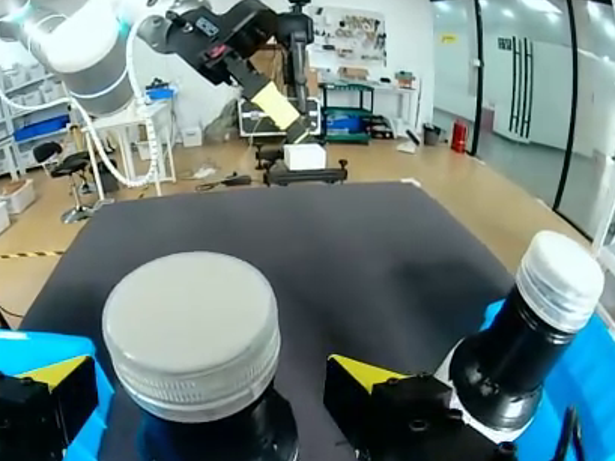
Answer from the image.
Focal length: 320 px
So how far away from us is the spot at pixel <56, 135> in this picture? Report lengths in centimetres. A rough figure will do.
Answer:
292 centimetres
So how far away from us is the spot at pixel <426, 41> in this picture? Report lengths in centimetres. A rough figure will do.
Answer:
396 centimetres
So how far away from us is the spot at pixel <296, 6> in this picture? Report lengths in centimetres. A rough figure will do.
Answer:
202 centimetres
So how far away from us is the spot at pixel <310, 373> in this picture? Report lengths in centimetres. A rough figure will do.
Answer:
27 centimetres
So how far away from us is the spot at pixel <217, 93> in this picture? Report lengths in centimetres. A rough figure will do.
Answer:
365 centimetres
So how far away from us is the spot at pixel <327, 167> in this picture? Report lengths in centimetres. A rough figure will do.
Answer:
276 centimetres
